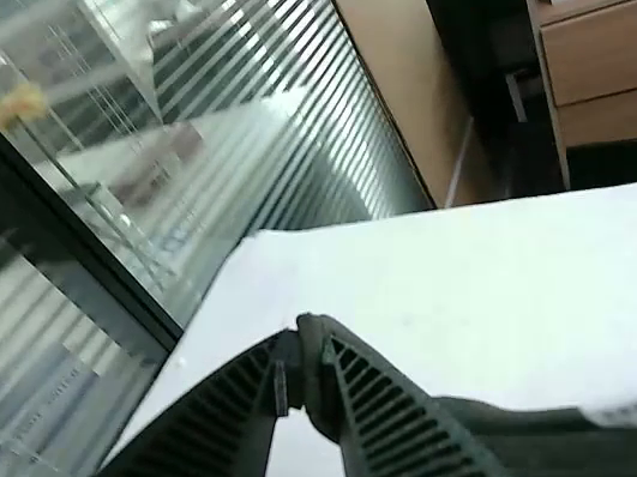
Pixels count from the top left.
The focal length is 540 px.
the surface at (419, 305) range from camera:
20 inches
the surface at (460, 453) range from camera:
3 inches
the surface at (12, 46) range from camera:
27 inches
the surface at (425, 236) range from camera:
23 inches
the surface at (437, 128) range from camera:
63 inches
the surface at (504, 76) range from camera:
74 inches
